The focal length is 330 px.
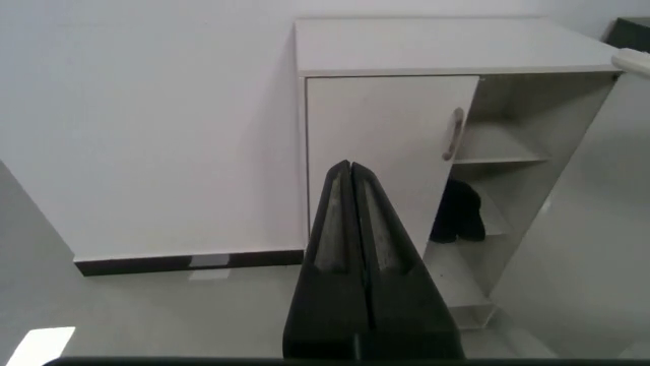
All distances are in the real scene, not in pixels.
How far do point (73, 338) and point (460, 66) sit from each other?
1.045 m

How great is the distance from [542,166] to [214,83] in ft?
2.097

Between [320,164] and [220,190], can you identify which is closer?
[320,164]

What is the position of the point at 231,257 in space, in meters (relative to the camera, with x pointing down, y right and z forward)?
(0.202, -0.272, 0.961)

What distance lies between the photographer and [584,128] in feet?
1.689

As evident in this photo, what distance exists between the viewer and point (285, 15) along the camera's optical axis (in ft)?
1.857

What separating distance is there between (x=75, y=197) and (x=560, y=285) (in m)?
1.066

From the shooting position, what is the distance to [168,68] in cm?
60.7

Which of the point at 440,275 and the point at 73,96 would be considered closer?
the point at 73,96

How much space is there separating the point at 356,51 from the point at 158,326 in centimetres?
82.4

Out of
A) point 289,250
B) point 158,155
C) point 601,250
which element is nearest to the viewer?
point 601,250

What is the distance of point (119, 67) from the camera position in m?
0.596

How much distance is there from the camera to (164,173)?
75.7 cm

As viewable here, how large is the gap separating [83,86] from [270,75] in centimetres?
35.0

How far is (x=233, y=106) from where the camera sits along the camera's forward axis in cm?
66.6

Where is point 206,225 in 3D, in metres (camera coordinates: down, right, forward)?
(0.098, -0.313, 0.877)

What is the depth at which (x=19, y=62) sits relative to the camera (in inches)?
22.74

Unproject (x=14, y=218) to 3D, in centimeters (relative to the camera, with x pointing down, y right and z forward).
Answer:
(9.9, -102.3, 107.9)

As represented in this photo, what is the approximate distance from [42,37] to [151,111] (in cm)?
19.8

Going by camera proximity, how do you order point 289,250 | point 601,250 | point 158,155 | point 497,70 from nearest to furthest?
point 497,70 → point 601,250 → point 158,155 → point 289,250

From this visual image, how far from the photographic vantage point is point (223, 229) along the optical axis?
0.894m

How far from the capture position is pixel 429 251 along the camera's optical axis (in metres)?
0.893

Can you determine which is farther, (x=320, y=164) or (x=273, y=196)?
(x=273, y=196)
